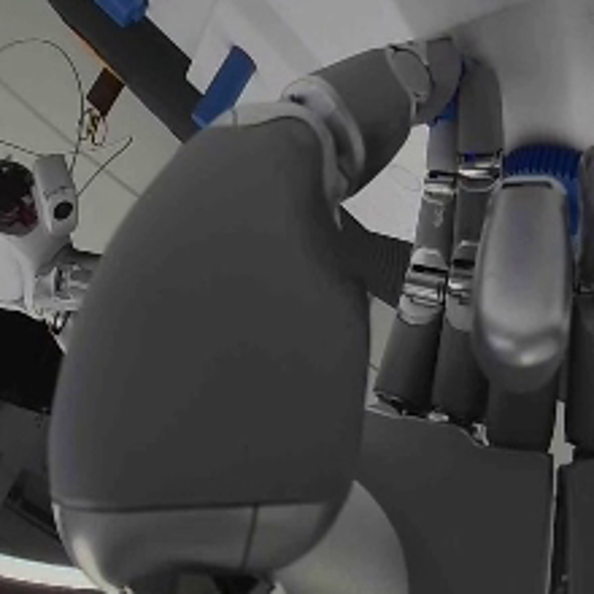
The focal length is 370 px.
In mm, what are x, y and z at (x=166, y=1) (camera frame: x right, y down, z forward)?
(-87, -140, 189)

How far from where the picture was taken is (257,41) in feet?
0.51

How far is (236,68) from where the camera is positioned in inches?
6.51

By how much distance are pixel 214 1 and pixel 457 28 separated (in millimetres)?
128

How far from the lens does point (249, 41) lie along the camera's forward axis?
15.8cm

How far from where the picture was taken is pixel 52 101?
1284 mm

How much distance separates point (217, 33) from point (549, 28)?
0.16 metres

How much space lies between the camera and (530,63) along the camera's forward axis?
72mm

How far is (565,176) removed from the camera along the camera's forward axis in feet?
0.27

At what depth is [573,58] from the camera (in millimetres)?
62

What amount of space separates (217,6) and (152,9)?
10.1 cm

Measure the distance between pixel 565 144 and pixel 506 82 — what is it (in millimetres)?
25

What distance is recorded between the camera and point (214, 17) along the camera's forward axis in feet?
0.53

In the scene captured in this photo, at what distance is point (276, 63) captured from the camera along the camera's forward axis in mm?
160

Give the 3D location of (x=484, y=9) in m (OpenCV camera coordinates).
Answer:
(0.045, -0.055, 0.068)

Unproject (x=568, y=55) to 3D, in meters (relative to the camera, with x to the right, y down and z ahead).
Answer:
(0.064, -0.044, 0.062)
